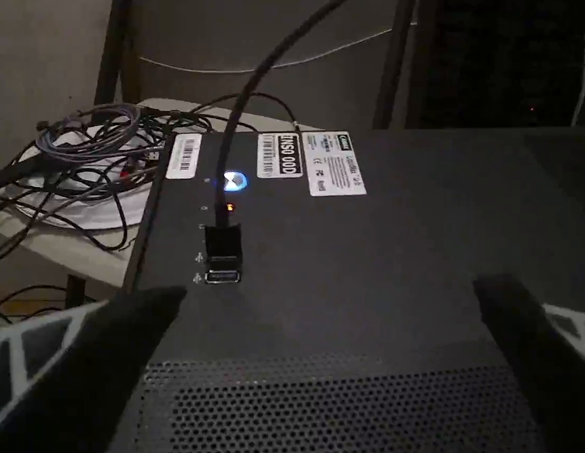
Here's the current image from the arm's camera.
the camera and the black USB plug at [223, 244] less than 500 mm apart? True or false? true
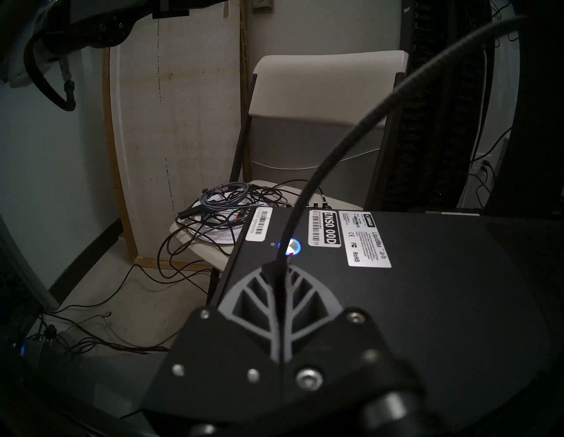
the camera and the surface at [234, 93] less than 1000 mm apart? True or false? true
